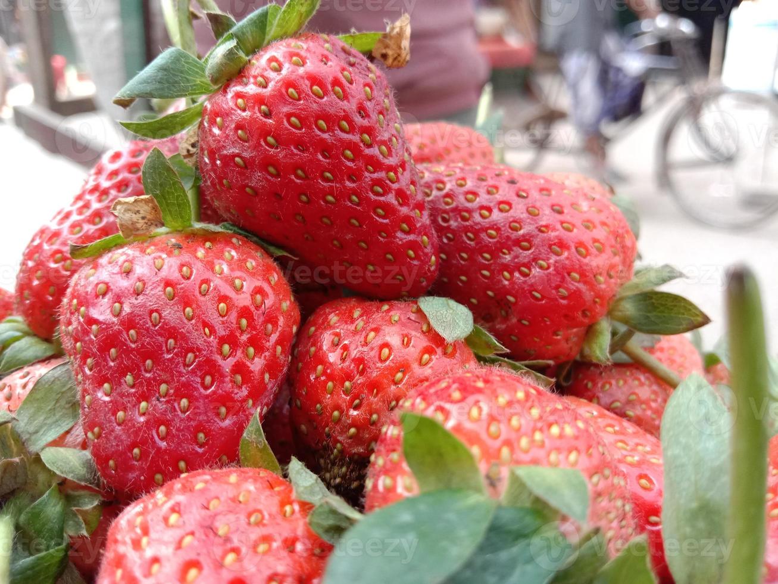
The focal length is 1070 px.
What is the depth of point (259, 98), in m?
0.165
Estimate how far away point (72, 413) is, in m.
0.172
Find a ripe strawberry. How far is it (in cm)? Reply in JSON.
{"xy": [507, 441], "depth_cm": 13.9}
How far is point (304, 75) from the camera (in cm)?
16.6
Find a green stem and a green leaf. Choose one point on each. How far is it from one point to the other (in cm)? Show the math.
Green stem: at (650, 363), depth ≈ 19.5 cm
Green leaf: at (658, 313), depth ≈ 18.9 cm
Gap in the image plane ≈ 0.9 cm
Depth gap = 19.5 - 18.9 = 0.6 cm
Straight-line distance = sqrt(gap in the image plane^2 + depth gap^2) = sqrt(0.9^2 + 0.6^2) = 1.1 cm
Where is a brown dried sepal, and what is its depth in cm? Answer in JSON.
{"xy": [394, 43], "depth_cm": 18.2}
